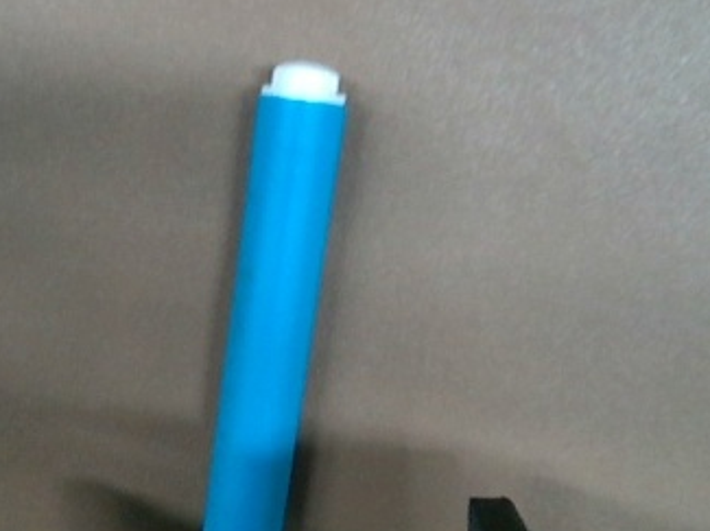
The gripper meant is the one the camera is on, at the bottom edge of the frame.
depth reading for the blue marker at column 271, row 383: 6.1 in.
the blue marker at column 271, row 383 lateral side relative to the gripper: Right.
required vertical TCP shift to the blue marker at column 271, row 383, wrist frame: 1.1 in up.
